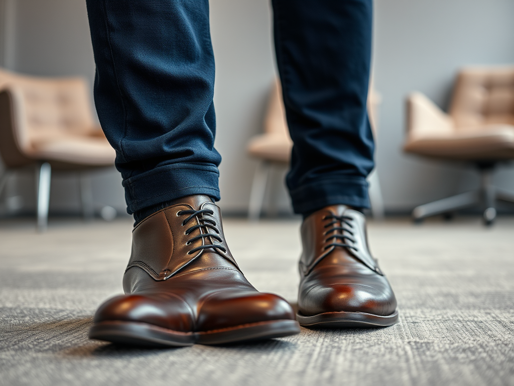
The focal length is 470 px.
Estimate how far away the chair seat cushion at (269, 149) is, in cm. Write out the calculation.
Edge pixels: (247, 143), (291, 149)
True size across the line of sight ≈ 21.7 cm
Apparent size = √((291 - 247)² + (149 - 143)²) = 44 px
Distance = focal length × true size / apparent size = 470 × 21.7 / 44 = 231.8 cm
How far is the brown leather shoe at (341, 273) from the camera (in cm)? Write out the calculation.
Edge pixels: (347, 206), (347, 327)
True size across the line of sight ≈ 12.7 cm
Apparent size = 327 - 206 = 121 px
Distance = focal length × true size / apparent size = 470 × 12.7 / 121 = 49.3 cm
